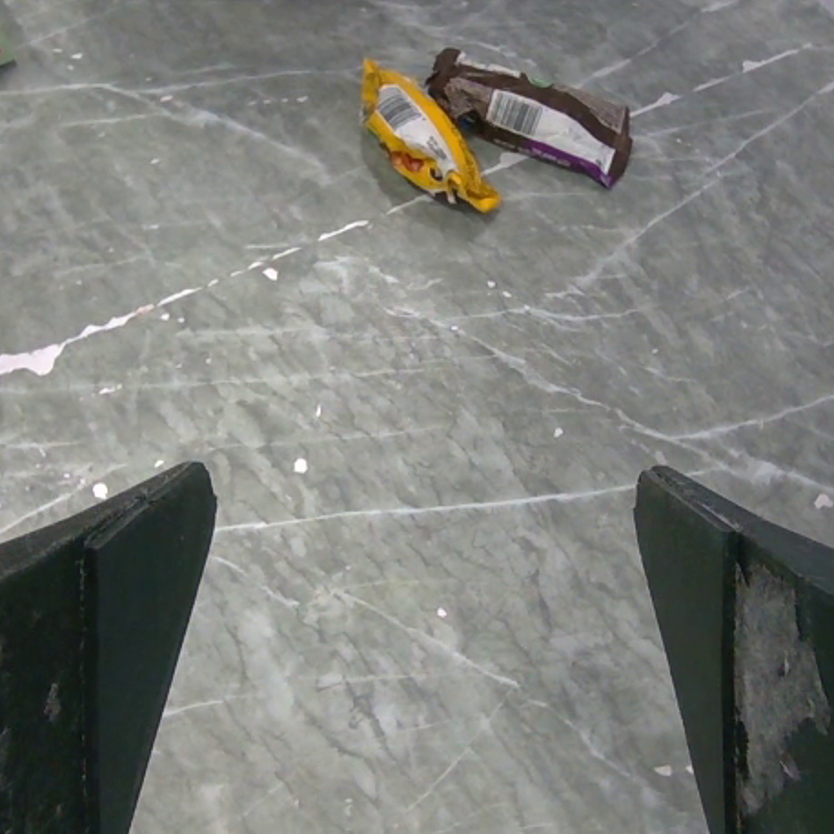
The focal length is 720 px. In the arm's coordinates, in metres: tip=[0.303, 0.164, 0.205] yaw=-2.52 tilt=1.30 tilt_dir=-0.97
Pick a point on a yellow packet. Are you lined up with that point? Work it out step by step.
Yellow packet: pixel (427, 146)
Going straight down, the gripper lands at: (411, 601)
Offset right in the image ~ 0.002 m
Offset up in the image ~ 0.235 m
Image right, in the arm's axes = (cos(yaw), sin(yaw)) = (cos(-2.52), sin(-2.52)) = (-0.813, -0.582)
Image up, in the arm's axes = (-sin(yaw), cos(yaw)) = (0.582, -0.813)
Move = offset right * image right + offset up * image up = 0.002 * (-0.813, -0.582) + 0.235 * (0.582, -0.813) = (0.135, -0.192) m
New position = tip + move = (0.303, 0.164) + (0.135, -0.192) = (0.438, -0.028) m
Length of the move = sqrt(0.135**2 + (-0.192)**2) = 0.235 m
Lined up (within 0.02 m)? 0.235 >= 0.02, so no
